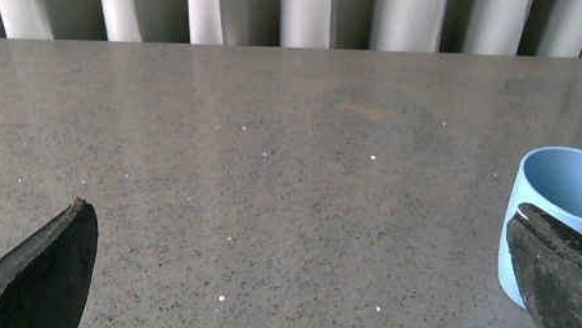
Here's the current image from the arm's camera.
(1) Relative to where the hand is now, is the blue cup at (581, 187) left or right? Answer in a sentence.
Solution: Compared with the jaws, the blue cup at (581, 187) is off to the right.
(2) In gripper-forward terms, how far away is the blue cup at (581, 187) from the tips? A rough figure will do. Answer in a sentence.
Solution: Measured along the approach axis, the fingertips are short of the blue cup at (581, 187) by 21 cm.
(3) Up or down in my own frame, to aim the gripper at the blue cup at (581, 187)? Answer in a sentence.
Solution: In the gripper's own frame, pointing straight at the blue cup at (581, 187) requires the gripper to move down.
